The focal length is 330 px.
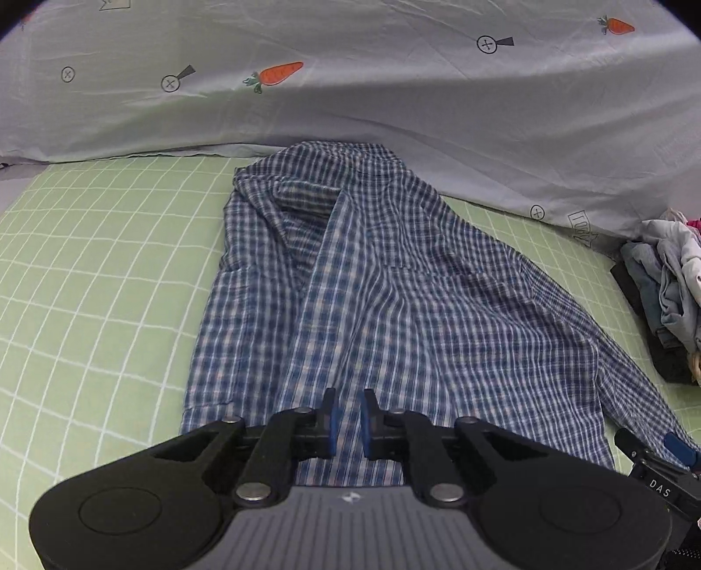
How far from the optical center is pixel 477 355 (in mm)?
278

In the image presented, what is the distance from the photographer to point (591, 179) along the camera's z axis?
0.391 meters

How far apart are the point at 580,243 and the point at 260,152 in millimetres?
570

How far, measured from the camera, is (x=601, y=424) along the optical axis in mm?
261

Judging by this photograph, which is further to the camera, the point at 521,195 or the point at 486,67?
the point at 521,195

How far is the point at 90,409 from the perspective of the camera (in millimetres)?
180

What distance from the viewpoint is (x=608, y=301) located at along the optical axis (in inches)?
16.09

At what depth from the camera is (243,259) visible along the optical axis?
258 millimetres

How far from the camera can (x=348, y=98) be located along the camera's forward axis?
34.8 cm

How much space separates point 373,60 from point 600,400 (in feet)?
1.535

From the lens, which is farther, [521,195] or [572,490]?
[521,195]

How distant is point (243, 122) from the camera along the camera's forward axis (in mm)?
361

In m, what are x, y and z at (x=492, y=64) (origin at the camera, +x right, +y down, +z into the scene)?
(0.182, -0.325, 0.292)

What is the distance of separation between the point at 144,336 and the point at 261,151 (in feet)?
0.977

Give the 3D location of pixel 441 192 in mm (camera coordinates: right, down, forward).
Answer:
(133, -183, 434)

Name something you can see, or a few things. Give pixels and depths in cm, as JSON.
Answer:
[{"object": "green gridded bed cover", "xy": [88, 262], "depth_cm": 24.8}, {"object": "blue checked shirt", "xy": [394, 298], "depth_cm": 26.6}]

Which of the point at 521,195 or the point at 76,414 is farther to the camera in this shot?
the point at 521,195

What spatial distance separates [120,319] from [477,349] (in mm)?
314
